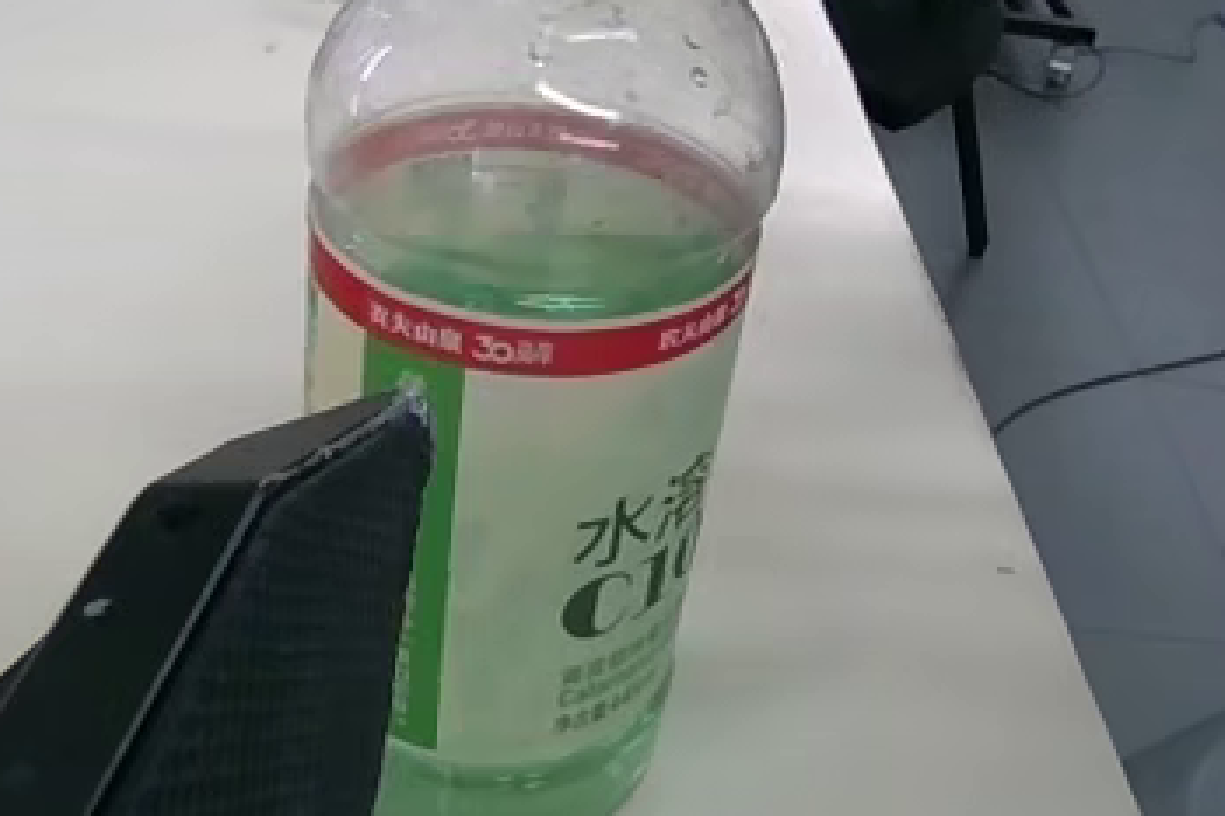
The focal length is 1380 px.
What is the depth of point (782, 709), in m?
0.255
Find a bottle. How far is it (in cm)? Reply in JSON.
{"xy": [544, 106], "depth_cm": 15.8}
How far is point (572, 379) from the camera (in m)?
0.174
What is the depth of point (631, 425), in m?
0.182
